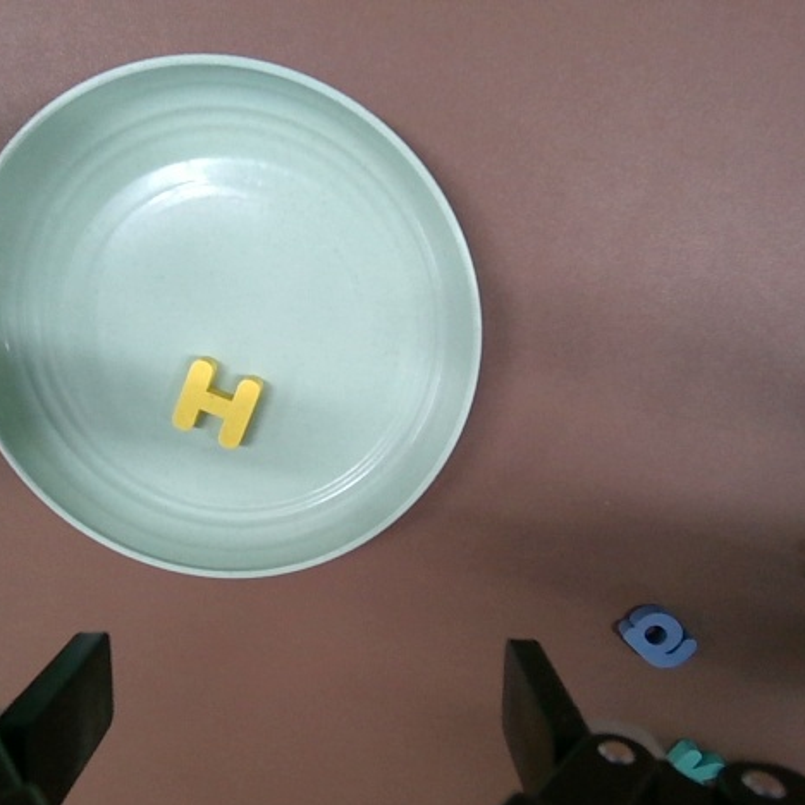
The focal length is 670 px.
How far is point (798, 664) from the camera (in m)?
0.321
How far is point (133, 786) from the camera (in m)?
0.352
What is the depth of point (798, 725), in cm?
33.2
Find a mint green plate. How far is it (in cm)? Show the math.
Position in the image: (191, 207)
Opposite edges: (218, 55), (218, 575)
Size in pixels = 575 - 55 = 520 px
Real size ~ 19.6 cm
Depth = focal length * real size / size in pixels = 670 * 19.6 / 520 = 25.3 cm
